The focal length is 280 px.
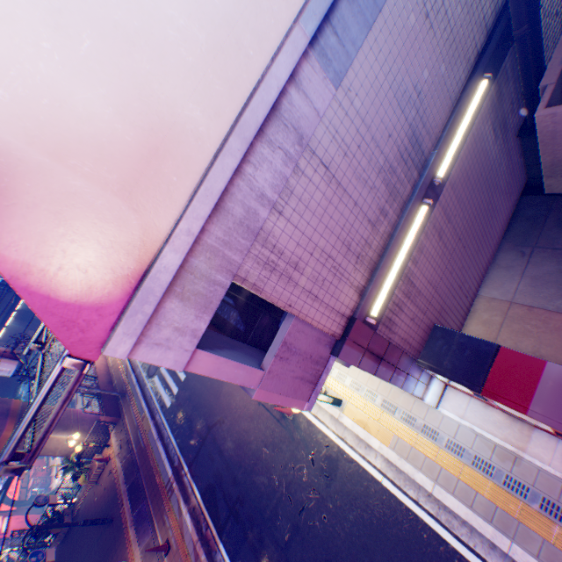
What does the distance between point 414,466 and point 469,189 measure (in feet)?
20.8

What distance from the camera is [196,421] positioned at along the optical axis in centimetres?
1298

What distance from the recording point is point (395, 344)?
17.5ft

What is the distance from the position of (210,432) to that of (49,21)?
43.2 feet

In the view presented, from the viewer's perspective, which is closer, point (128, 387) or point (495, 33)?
point (495, 33)

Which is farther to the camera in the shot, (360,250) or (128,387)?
(128,387)

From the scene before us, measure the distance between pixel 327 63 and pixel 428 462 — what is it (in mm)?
7901

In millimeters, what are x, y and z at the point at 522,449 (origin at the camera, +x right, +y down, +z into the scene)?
(4765, 3324, 5555)

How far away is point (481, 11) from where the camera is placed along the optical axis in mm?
4672

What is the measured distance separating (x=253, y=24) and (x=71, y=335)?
3.10 meters

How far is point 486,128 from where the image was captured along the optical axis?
5672 mm

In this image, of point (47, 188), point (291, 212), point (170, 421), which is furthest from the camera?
point (170, 421)

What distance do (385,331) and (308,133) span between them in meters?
3.52

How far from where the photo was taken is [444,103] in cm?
460

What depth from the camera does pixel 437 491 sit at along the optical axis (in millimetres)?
6121

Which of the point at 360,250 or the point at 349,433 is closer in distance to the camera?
the point at 360,250

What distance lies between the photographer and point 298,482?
8500 millimetres

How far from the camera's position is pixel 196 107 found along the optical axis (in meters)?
2.40

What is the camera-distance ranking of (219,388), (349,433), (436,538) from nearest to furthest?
(436,538) → (349,433) → (219,388)

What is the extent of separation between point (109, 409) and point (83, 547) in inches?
252

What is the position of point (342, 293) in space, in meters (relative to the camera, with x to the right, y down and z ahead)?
(0.90, 0.19, 4.09)

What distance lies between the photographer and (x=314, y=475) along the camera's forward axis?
8258mm

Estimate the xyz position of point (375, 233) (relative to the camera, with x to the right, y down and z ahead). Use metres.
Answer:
(1.42, -0.72, 4.24)
